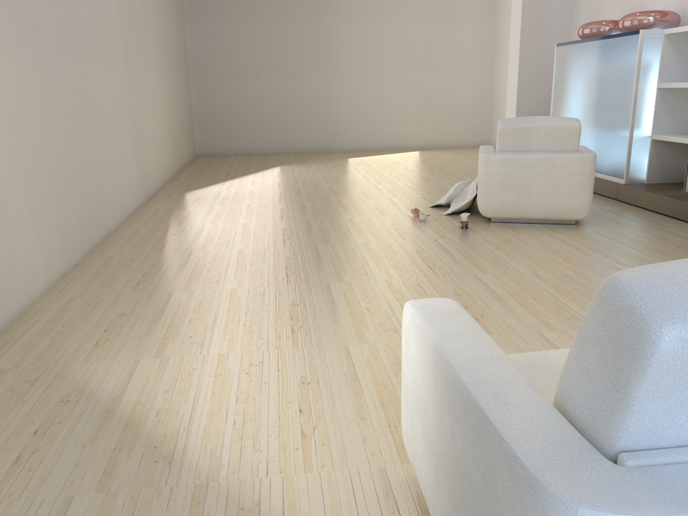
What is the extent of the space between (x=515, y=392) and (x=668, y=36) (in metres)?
5.52

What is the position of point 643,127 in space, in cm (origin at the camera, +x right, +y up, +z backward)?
(281, 123, -559)

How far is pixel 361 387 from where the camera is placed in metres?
2.28

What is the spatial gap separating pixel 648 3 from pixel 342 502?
6.56 metres

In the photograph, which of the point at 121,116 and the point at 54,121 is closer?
the point at 54,121

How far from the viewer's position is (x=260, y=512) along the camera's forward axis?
5.29ft

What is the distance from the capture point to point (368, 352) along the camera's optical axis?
8.45 feet

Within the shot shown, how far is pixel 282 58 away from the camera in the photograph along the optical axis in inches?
409

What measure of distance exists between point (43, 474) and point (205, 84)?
30.9 ft

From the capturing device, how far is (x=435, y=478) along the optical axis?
4.38 ft

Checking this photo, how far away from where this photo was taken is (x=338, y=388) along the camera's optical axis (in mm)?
2270

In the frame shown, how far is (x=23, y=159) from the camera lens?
3251 mm

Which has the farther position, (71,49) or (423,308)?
(71,49)

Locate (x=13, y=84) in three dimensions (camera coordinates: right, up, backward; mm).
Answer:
(-1759, 925, -3173)

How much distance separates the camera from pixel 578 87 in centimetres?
646

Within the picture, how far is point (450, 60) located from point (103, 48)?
7.22 metres

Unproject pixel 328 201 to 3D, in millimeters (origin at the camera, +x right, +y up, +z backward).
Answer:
(-162, 581, -6095)

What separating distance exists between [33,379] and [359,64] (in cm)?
919

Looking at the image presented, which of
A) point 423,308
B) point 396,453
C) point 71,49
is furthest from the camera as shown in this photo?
point 71,49

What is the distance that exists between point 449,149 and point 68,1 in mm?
7792

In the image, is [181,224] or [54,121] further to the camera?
[181,224]

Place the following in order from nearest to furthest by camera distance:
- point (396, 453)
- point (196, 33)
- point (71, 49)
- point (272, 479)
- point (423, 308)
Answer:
point (423, 308) < point (272, 479) < point (396, 453) < point (71, 49) < point (196, 33)

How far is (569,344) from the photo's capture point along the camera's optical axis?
8.58ft
